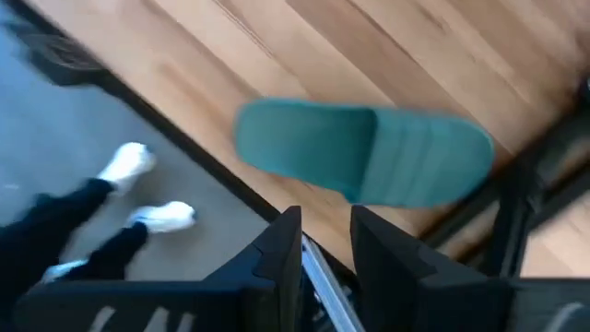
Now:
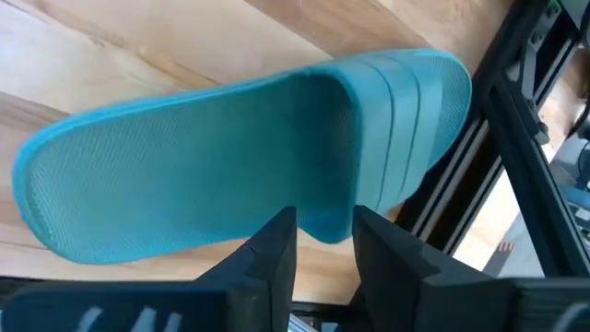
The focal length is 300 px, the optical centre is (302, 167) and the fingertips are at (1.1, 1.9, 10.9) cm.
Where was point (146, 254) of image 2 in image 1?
[267, 169]
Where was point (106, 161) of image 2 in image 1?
[270, 122]
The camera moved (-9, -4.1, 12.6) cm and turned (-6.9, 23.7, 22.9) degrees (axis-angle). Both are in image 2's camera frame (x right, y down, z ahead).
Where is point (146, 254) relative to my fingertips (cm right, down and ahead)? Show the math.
Match in image 1: (267, 169)
Lens distortion: small
Corrected for the turn = (267, 169) rotated by (6.9, -23.7, -22.9) degrees = (126, 174)
Parallax in y = 174 - 254 = -80 px
Pixels from centre = 174 - 167 = 7 px
Depth = (focal length · move down - pixels from centre · move ahead) / parallax = (300 · (-4.1) - 7 · 12.6) / (-80) = (-1230 - 88.2) / (-80) = -1318.2 / (-80) = 16.5 cm
Right of the camera = (x - centre x) · depth / focal length = (146 - 302) · 16.5 / 300 = -8.6 cm
Down from the camera = (y - centre y) · depth / focal length = (254 - 167) · 16.5 / 300 = 4.8 cm
Offset = (right, down, depth) - fingertips = (-8.6, 4.8, 16.5) - (1.1, 1.9, 10.9) = (-9.7, 2.9, 5.6) cm
Between the fingers? no
